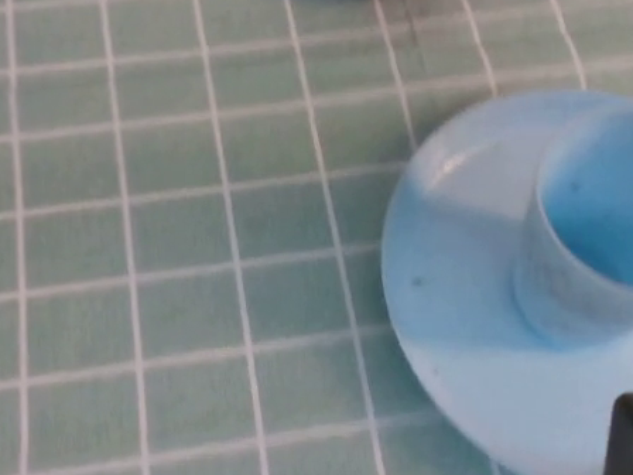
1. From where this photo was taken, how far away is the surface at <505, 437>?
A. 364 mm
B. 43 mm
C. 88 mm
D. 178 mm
A
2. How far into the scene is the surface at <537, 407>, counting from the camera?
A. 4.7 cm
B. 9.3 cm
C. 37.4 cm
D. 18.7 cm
C
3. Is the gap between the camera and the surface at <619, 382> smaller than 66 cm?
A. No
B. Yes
B
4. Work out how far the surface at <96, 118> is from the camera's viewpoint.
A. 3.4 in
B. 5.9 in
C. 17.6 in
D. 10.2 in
C
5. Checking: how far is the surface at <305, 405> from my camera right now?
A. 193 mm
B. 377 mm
B
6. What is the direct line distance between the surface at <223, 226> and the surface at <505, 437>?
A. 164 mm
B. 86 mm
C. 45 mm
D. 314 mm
A
